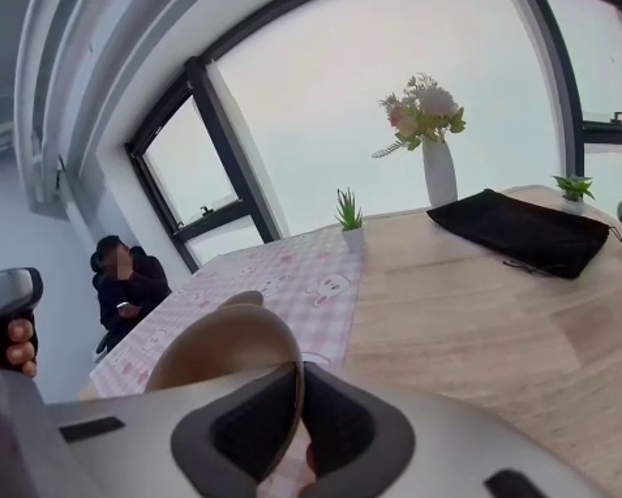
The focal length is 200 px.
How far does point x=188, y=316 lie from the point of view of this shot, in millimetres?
459 millimetres
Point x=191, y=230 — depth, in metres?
1.405 metres
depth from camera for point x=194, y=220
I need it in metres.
1.372 metres
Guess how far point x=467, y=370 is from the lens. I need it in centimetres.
14.6 centimetres
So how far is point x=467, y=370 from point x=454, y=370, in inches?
0.5 inches
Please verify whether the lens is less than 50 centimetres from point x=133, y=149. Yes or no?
No
